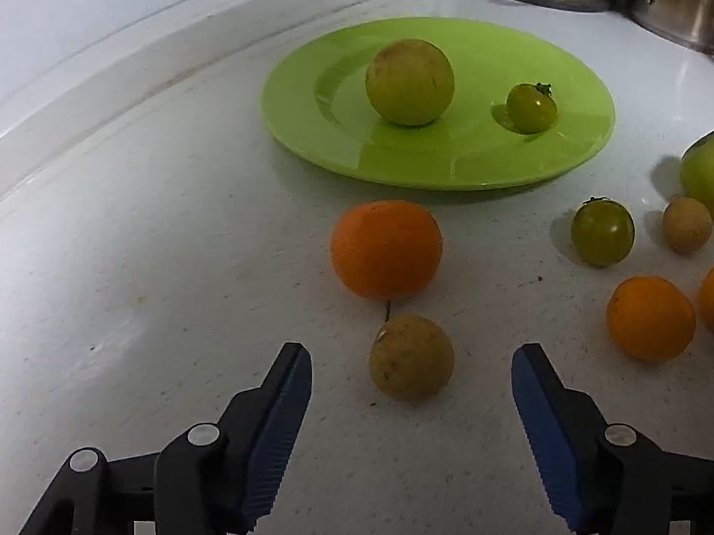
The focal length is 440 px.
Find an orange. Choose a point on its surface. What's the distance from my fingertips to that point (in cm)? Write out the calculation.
Where the fingertips would meet: pixel (410, 352), depth ~ 13.1 cm
Orange: pixel (386, 247), depth ~ 14.6 cm
Ahead = object depth - fingertip depth = 14.6 - 13.1 = 1.5 cm
Right of the fingertips ~ -0.8 cm
Down from the fingertips ~ -3.2 cm
Straight-line distance = sqrt(ahead**2 + right**2 + down**2) = sqrt(1.5**2 + (-0.8)**2 + (-3.2)**2) = 3.6 cm
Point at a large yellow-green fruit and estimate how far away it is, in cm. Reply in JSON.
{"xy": [409, 78], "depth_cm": 21.4}
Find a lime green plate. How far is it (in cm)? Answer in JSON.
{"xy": [319, 113], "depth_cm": 24.0}
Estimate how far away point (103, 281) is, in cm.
17.4
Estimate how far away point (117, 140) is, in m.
0.256
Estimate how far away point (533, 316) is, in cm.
16.4
